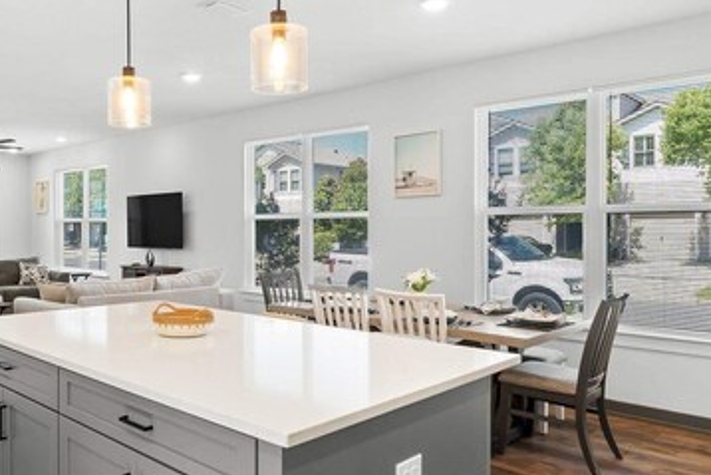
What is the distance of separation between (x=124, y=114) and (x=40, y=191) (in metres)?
8.72

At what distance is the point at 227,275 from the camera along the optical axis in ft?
23.2

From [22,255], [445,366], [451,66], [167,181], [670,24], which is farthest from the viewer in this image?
[22,255]

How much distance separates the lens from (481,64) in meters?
5.15

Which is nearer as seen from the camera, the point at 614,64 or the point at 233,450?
the point at 233,450

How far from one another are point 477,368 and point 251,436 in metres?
0.84

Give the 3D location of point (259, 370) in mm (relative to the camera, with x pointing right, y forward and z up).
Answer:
(-297, 1845, -400)

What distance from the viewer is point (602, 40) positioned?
15.2 feet

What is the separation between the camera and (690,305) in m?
4.49

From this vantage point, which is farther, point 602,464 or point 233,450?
point 602,464

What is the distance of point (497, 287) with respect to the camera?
5.22m

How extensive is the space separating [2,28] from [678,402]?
5.08m

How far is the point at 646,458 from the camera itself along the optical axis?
383 centimetres

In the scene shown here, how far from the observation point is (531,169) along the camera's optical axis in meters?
5.06

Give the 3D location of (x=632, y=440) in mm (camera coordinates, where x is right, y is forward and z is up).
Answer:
(1647, 4131, -1235)

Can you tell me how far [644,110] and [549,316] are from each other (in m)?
1.68

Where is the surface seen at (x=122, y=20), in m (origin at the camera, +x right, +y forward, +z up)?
(-1.51, 3.79, 1.40)

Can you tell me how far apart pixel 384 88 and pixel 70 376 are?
436 cm

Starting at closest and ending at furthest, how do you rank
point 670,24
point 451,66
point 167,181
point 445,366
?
1. point 445,366
2. point 670,24
3. point 451,66
4. point 167,181

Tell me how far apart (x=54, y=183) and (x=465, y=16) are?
26.5ft

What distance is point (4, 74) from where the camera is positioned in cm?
492

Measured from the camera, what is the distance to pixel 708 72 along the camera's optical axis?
4.32 meters

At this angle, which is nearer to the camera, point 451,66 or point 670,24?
point 670,24
